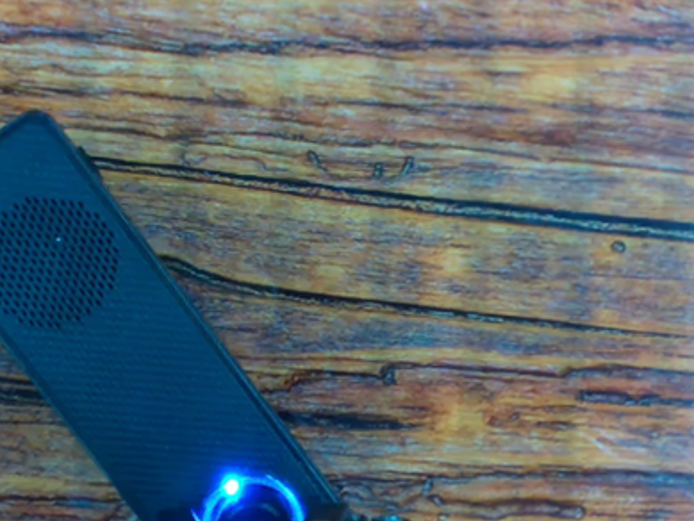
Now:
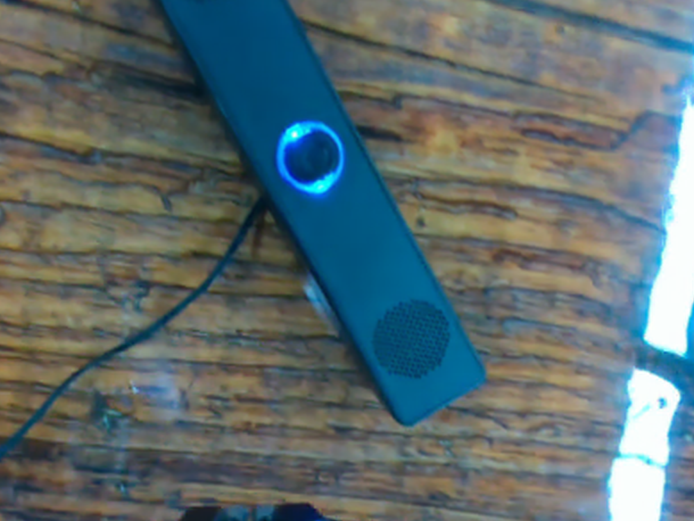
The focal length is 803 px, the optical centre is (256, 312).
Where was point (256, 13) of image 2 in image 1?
[148, 327]
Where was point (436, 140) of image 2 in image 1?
[451, 420]
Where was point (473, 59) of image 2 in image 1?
[493, 304]
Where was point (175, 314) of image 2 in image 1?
out of view
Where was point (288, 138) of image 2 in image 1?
[219, 502]
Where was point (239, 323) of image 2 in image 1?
out of view
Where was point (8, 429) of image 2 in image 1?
out of view
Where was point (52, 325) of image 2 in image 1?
out of view
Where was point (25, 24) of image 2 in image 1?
out of view
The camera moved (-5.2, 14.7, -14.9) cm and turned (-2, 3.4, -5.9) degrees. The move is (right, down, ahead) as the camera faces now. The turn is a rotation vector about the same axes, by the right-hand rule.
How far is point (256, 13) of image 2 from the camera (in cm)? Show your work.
Match in image 1: (148, 327)
Lens distortion: small
Without the rotation = (148, 327) rotated by (2, -3.4, 5.9) degrees = (100, 285)
Disparity in y = 285 - 13 = 272 px
Pixels from centre = 285 - 312 = -27 px
Depth = (focal length × move down - pixels from centre × move ahead) / disparity = (803 × 14.7 - (-27) × (-14.9)) / 272 = (11804.1 - 402.3) / 272 = 11401.8 / 272 = 41.9 cm
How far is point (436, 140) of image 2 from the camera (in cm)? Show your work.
Match in image 1: (451, 420)
Lens distortion: small
Without the rotation = (451, 420) rotated by (2, -3.4, 5.9) degrees = (390, 407)
Disparity in y = 407 - 140 = 267 px
Pixels from centre = 407 - 312 = 95 px
Depth = (focal length × move down - pixels from centre × move ahead) / disparity = (803 × 14.7 - 95 × (-14.9)) / 267 = (11804.1 - (-1415.5)) / 267 = 13219.6 / 267 = 49.5 cm
